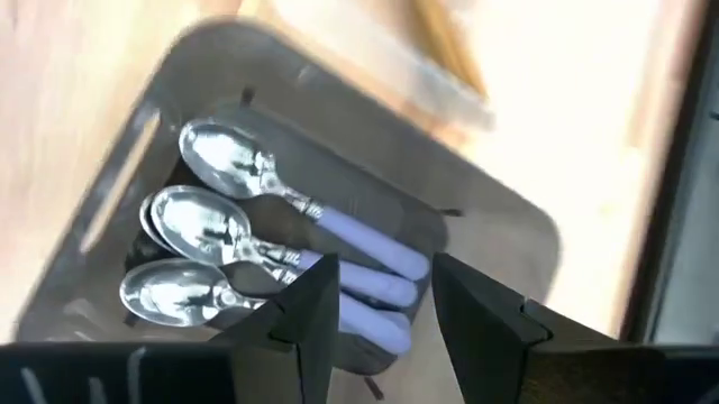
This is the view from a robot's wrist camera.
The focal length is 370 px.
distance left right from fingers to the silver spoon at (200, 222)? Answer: Close to 8.8 cm to the left.
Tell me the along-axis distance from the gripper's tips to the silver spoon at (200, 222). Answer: 7.0 cm in the pointing direction.
